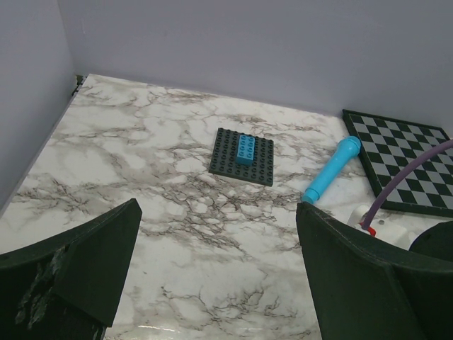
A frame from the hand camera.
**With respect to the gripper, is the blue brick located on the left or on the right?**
right

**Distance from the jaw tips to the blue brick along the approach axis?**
roughly 31.4 cm

